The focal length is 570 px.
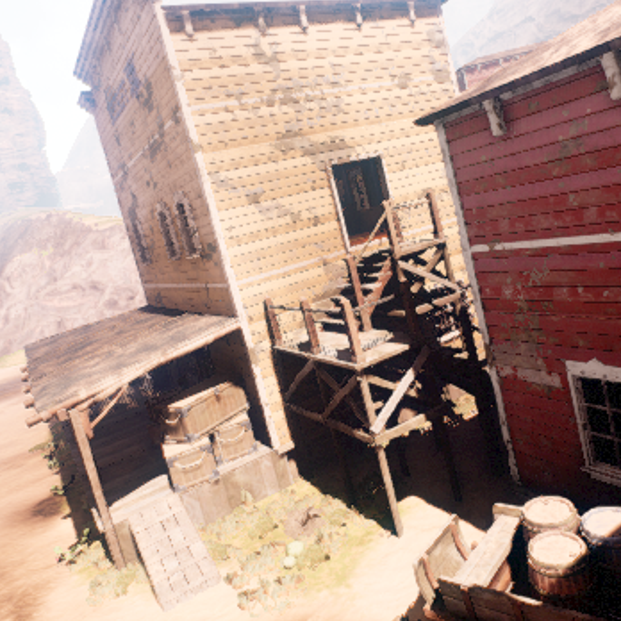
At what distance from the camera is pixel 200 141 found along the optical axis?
12642 mm

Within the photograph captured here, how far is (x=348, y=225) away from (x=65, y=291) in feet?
134

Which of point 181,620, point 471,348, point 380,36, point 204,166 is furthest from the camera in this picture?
point 380,36

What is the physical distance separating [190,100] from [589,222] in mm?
9086

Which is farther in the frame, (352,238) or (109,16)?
(352,238)

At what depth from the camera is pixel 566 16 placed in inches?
2722

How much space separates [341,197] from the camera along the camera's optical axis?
75.0 ft

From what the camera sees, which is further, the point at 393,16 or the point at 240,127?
the point at 393,16

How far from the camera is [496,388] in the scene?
9176 mm

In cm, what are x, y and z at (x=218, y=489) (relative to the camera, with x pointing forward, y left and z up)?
(1318, 202, -395)

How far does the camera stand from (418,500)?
11786mm

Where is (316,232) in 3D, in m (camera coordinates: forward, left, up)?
(14.02, -0.17, 1.96)

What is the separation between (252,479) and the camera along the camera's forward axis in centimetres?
1353

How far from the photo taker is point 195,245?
1433 cm

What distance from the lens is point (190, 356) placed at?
61.8 feet

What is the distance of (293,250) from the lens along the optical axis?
45.2ft

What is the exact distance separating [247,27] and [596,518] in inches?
475

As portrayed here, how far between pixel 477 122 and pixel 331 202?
21.6ft

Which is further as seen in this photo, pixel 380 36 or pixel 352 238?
pixel 352 238

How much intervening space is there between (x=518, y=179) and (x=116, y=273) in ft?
169

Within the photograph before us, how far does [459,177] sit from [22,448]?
21.2 meters

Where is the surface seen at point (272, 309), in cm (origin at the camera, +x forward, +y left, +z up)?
(1324, 86, 7)

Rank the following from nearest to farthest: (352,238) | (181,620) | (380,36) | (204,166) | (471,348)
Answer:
(181,620), (471,348), (204,166), (380,36), (352,238)
